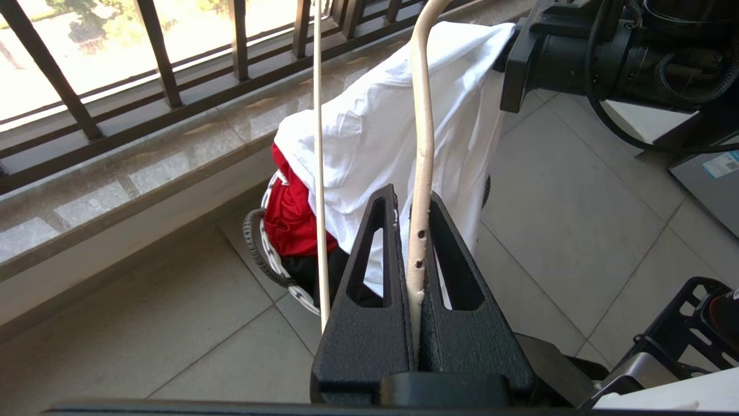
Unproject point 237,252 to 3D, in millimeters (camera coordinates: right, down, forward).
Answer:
(-310, 92, 878)

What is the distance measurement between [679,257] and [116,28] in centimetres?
162.0

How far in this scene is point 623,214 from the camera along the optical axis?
1264 mm

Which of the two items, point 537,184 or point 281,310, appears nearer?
point 281,310

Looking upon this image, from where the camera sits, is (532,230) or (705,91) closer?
(705,91)

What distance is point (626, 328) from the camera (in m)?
1.08

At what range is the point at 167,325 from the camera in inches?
30.81

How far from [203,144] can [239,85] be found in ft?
0.41

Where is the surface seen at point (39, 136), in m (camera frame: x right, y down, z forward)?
(-0.475, -0.109, 0.535)

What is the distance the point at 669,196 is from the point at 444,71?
1470 mm

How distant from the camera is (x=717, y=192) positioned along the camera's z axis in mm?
1285

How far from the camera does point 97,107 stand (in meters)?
0.56

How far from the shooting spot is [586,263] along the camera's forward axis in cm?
113.8

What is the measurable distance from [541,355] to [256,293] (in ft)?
2.00

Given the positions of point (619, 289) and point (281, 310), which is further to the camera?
point (619, 289)

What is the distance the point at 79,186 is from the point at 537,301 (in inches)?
42.07

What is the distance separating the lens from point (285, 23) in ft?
2.32

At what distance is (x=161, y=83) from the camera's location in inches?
22.59

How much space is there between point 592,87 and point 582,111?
1.35 meters

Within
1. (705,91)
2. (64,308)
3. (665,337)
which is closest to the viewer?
(705,91)

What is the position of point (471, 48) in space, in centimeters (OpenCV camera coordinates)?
(8.4, -13.6, 30.9)

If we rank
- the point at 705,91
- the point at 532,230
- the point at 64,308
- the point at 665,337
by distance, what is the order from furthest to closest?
the point at 532,230 > the point at 64,308 > the point at 665,337 > the point at 705,91

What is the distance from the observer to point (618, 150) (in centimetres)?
138.5
